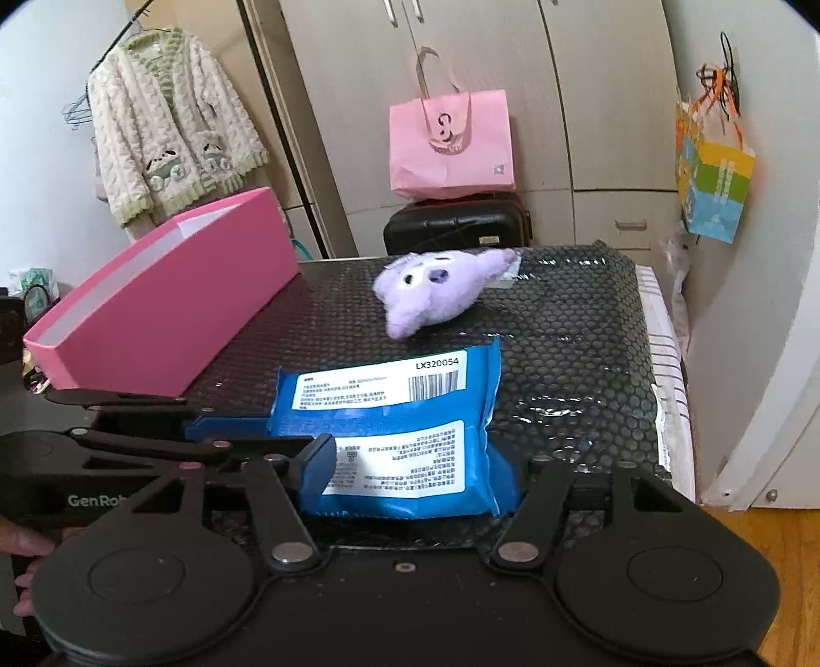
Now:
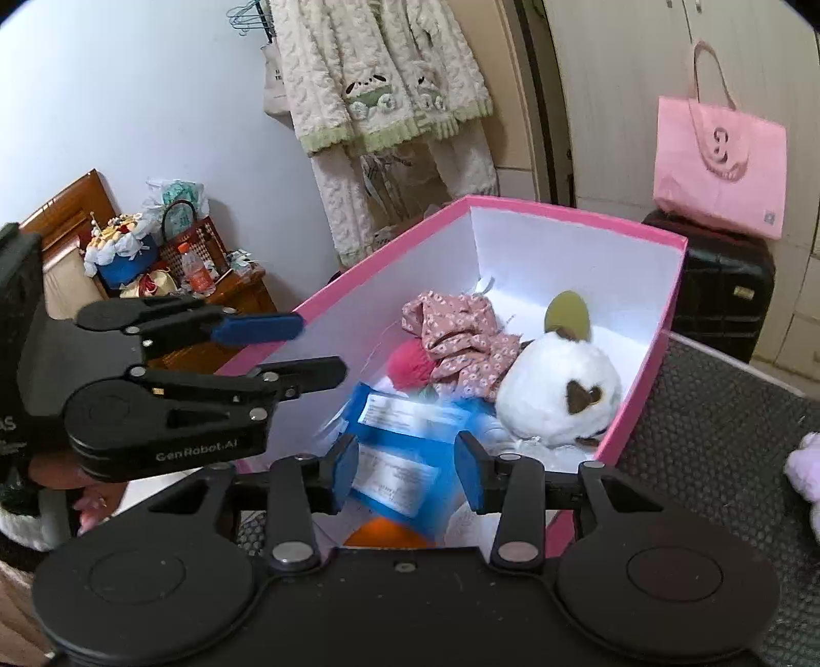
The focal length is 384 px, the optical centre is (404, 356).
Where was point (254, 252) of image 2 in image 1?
hidden
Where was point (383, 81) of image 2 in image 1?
[173, 154]
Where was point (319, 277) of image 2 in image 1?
hidden
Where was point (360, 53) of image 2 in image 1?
[155, 134]
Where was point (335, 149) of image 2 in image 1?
[143, 218]
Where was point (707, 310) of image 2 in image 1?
hidden
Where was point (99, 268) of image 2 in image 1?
out of view
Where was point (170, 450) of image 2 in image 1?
on the gripper
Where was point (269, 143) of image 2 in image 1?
[102, 226]
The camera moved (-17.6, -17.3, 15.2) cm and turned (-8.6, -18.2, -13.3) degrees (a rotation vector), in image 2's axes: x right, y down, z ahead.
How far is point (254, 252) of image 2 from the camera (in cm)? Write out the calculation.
Match in image 1: hidden, so can't triangulate
Depth by eye: about 136.1 cm
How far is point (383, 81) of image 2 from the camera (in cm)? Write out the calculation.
Match in image 1: (173, 154)
Lens distortion: too large to triangulate
Depth by eye: about 74.0 cm
